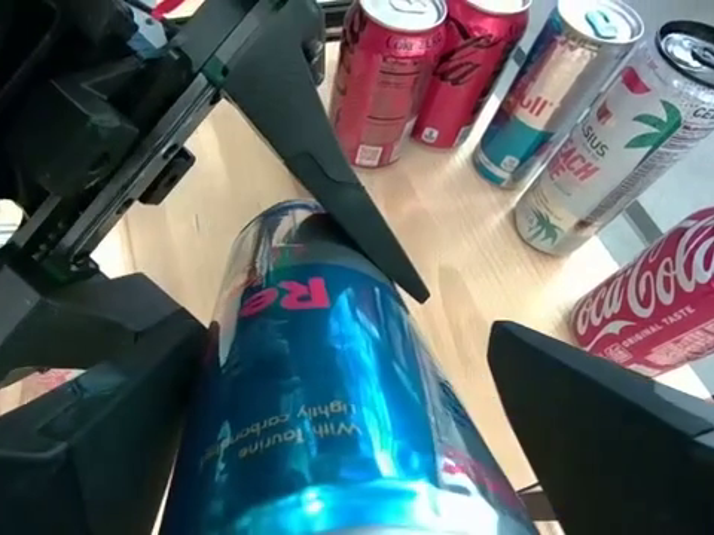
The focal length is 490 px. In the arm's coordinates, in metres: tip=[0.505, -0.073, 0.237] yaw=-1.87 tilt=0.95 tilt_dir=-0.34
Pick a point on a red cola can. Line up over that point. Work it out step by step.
Red cola can: pixel (485, 24)
Going straight down, the gripper lands at: (355, 344)
Gap right in the picture ≈ 0.102 m
Gap up in the picture ≈ 0.245 m
Picture right, in the arm's axes = (cos(yaw), sin(yaw)) = (cos(-1.87), sin(-1.87)) = (-0.295, -0.956)
Picture up, in the arm's axes = (-sin(yaw), cos(yaw)) = (0.956, -0.295)
Move = gap right × picture right + gap up × picture up = 0.102 × (-0.295, -0.956) + 0.245 × (0.956, -0.295) = (0.204, -0.170) m
Target = tip + move = (0.505, -0.073) + (0.204, -0.170) = (0.709, -0.243) m
Length of the move = √(0.204² + (-0.170)²) = 0.266 m
Lined up already (within 0.02 m)? 0.266 ≥ 0.02, so no
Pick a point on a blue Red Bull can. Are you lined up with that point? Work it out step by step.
Blue Red Bull can: pixel (591, 30)
Going straight down, the gripper lands at: (355, 344)
Gap right in the picture ≈ 0.155 m
Gap up in the picture ≈ 0.223 m
Picture right, in the arm's axes = (cos(yaw), sin(yaw)) = (cos(-1.87), sin(-1.87)) = (-0.295, -0.956)
Picture up, in the arm's axes = (-sin(yaw), cos(yaw)) = (0.956, -0.295)
Move = gap right × picture right + gap up × picture up = 0.155 × (-0.295, -0.956) + 0.223 × (0.956, -0.295) = (0.167, -0.214) m
Target = tip + move = (0.505, -0.073) + (0.167, -0.214) = (0.672, -0.287) m
Length of the move = √(0.167² + (-0.214)²) = 0.271 m
Lined up (within 0.02 m)? 0.271 ≥ 0.02, so no
